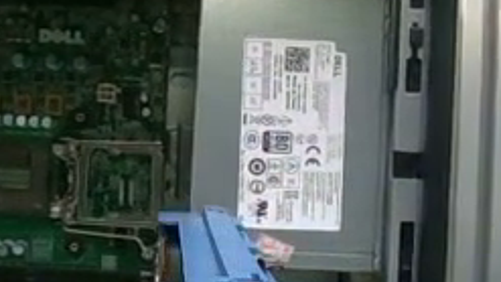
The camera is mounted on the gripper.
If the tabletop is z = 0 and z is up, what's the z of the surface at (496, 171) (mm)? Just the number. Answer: 0
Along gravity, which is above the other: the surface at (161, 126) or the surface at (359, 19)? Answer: surface at (359, 19)
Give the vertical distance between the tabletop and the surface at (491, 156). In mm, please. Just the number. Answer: 0
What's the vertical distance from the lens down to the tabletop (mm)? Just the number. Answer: 489
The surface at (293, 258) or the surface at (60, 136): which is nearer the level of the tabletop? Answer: surface at (60, 136)
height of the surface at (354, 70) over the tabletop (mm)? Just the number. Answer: 162
